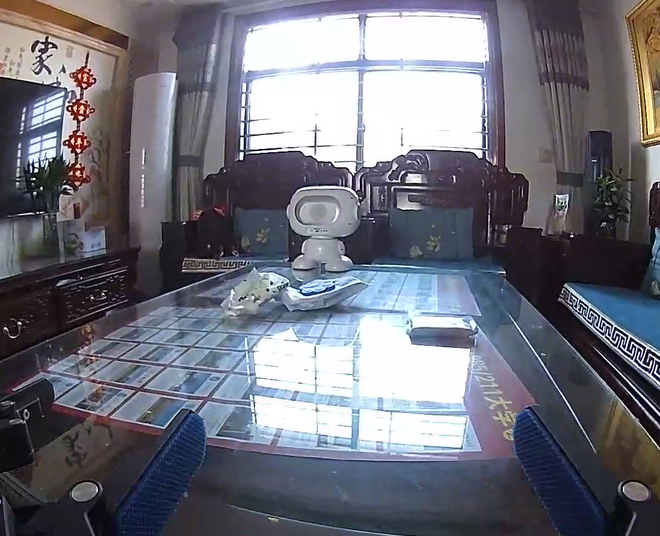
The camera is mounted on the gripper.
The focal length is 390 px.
Prompt: depth from camera for the surface at [619, 26]
(in feet)
Response: 5.4

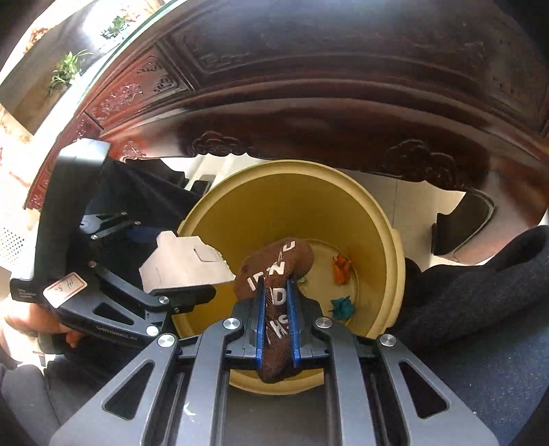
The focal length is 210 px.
Prompt: depth from camera for the surface at [246, 380]
(in feet)
Response: 0.6

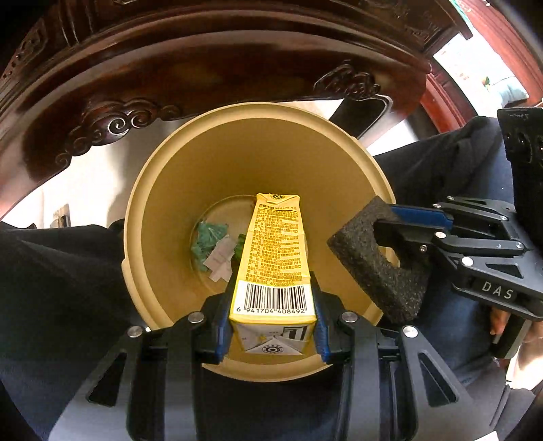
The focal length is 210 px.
Prompt: depth from camera for the surface at [348, 290]
(in feet)
Response: 0.8

